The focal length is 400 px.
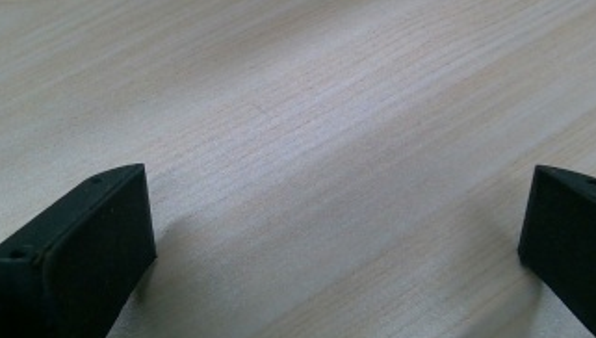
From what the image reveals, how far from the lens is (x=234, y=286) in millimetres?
97

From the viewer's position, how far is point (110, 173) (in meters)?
0.08

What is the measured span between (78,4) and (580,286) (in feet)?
0.53

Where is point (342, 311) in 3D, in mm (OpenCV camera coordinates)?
(10, 33, 95)

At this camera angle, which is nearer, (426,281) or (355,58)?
(426,281)

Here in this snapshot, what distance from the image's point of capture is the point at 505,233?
0.10m

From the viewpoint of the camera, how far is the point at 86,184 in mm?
76

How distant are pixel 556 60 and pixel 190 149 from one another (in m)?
0.12

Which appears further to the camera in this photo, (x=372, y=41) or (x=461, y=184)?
(x=372, y=41)

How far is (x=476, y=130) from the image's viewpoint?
11.5cm

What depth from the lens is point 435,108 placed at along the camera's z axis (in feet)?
0.39

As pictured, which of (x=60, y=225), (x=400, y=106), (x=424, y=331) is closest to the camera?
(x=60, y=225)

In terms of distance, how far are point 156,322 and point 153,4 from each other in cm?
10.3

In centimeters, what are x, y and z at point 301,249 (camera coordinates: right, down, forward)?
(0.1, 2.0, 10.1)

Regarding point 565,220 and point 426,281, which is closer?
point 565,220

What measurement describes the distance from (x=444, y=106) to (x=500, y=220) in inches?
1.42

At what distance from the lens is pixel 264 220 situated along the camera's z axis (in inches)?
4.11

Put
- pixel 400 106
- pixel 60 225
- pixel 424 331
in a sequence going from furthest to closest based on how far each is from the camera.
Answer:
pixel 400 106
pixel 424 331
pixel 60 225

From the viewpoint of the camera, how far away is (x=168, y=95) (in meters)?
0.12

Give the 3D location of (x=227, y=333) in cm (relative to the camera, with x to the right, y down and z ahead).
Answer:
(-1.6, 3.8, 9.3)

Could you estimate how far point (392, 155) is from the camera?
112mm

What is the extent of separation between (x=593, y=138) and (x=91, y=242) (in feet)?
0.42

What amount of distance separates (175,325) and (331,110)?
7.0 cm
